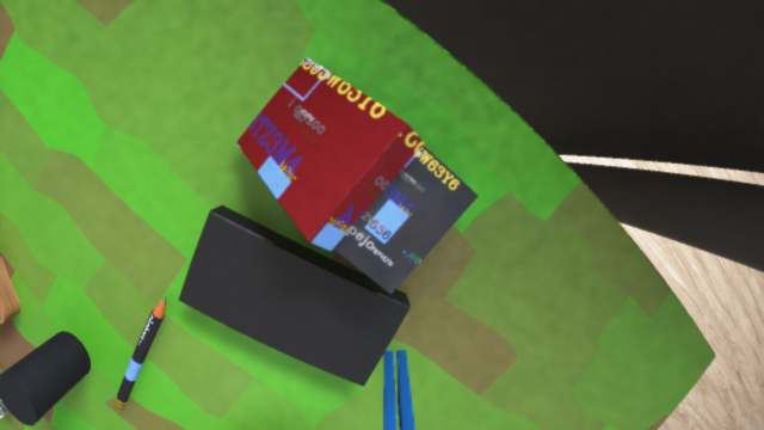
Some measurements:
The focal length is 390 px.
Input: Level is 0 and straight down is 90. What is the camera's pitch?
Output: 80°
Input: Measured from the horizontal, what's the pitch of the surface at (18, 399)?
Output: 0°
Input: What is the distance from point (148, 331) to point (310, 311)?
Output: 11 cm
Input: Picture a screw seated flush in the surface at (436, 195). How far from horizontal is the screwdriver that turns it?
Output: 90°
